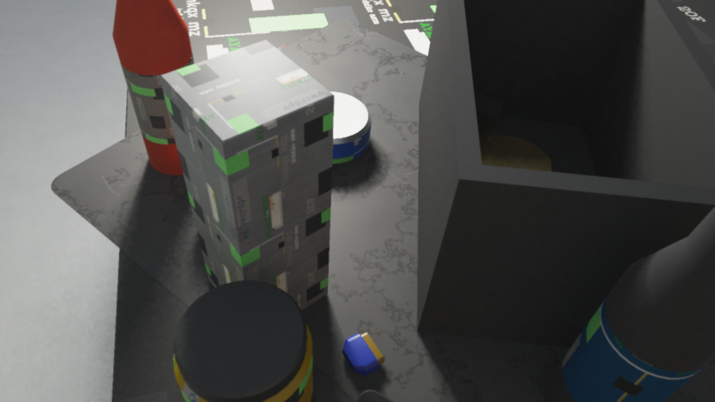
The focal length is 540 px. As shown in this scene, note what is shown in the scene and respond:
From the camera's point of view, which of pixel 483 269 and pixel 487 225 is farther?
pixel 483 269

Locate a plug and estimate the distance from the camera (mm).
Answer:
(362, 353), 399 mm

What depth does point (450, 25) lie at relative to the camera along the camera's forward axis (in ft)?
1.390

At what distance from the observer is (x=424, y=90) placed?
0.575 metres

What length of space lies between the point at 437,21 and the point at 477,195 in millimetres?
261

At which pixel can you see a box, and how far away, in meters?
(257,167), 0.297 meters

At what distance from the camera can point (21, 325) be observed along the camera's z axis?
136.6cm

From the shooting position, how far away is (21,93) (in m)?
2.002

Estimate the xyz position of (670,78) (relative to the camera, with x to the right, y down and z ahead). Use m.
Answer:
(0.255, -0.100, 0.440)

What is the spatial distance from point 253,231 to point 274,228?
17 millimetres

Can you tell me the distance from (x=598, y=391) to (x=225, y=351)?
22.6 cm

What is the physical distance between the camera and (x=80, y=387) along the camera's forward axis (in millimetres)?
1268

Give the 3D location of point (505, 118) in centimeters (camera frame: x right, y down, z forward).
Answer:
(17.0, -9.5, 62.1)

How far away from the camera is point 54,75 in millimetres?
2092

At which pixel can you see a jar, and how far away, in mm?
(244, 346), 301 mm

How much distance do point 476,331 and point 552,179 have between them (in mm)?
160

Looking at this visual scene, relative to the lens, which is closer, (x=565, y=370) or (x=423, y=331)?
(x=565, y=370)

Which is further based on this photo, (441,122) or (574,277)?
(441,122)

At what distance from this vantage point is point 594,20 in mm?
528

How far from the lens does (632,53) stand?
20.15 inches
